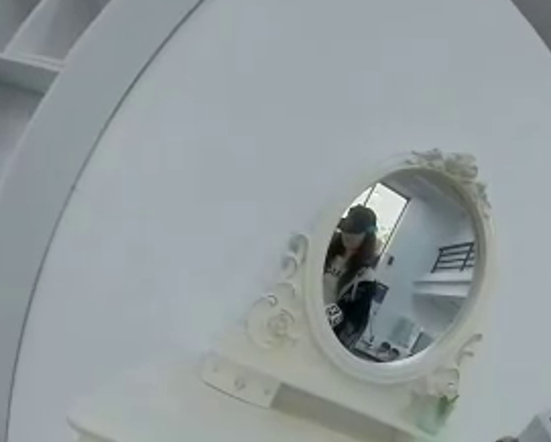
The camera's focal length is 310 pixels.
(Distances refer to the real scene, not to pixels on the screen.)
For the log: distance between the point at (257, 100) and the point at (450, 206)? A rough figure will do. 0.62 meters
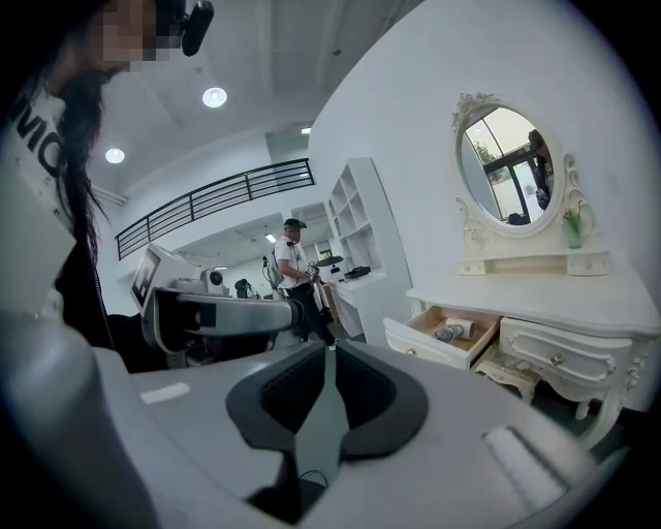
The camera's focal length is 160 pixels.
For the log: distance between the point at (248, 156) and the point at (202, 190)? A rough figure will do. 1.32 meters
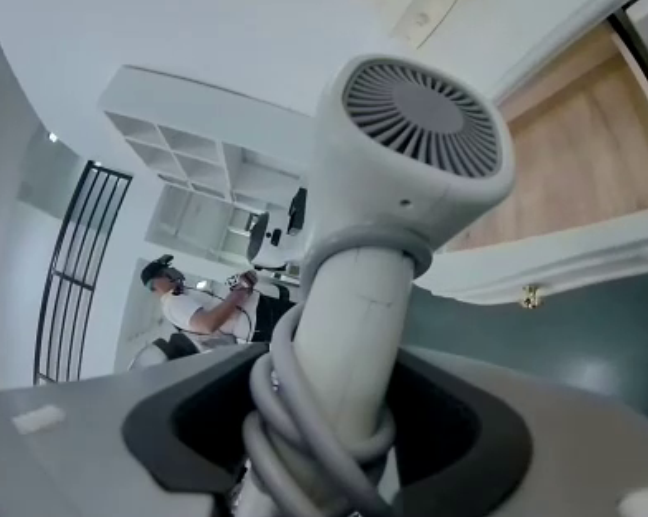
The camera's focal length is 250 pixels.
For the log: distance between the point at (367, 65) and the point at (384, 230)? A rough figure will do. 0.06 meters
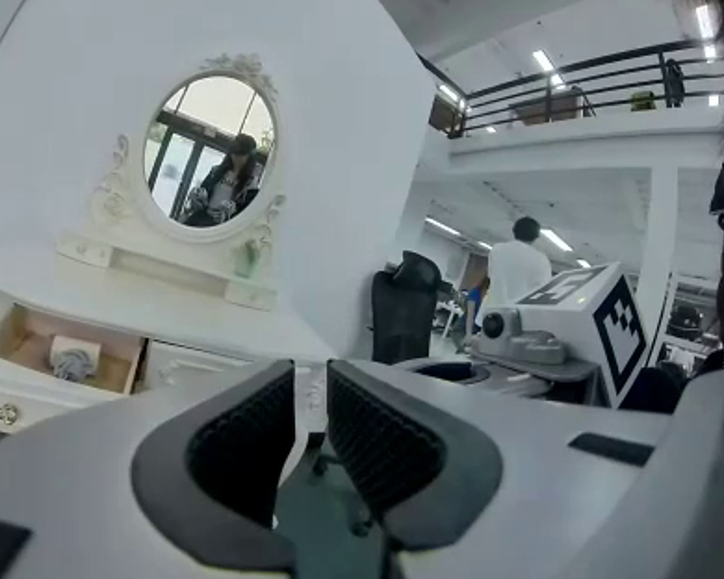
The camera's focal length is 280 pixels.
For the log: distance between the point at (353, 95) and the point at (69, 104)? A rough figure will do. 1.07 meters
